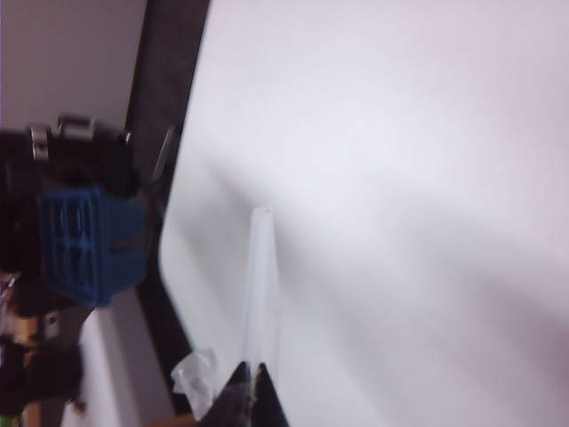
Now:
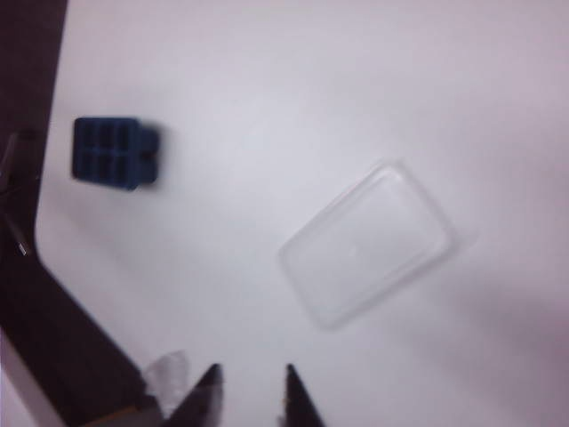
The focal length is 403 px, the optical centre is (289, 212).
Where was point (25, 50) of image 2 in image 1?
[184, 53]
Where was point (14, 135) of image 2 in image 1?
[170, 130]
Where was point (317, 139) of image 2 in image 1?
[458, 210]
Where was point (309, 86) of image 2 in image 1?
[453, 137]
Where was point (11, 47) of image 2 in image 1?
[173, 50]
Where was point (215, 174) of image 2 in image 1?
[324, 226]
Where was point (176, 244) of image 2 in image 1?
[277, 293]
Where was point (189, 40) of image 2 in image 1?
[311, 66]
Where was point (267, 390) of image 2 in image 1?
out of view
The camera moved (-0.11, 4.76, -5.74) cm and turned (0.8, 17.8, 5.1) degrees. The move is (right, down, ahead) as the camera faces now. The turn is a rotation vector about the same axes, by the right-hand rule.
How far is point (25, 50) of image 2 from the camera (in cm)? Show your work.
Same point in image 1: (184, 53)
Lens distortion: small
Corrected for the turn = (184, 53) rotated by (-0.8, -17.8, -5.1) degrees = (18, 53)
Disparity in x = 18 - 25 = -7 px, too small to triangulate
Estimated depth: about 223.8 cm
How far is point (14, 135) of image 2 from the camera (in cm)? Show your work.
Same point in image 1: (170, 130)
Lens distortion: small
Corrected for the turn = (170, 130) rotated by (-0.8, -17.8, -5.1) degrees = (7, 142)
Disparity in x = 7 - 14 = -7 px, too small to triangulate
Estimated depth: about 218.7 cm
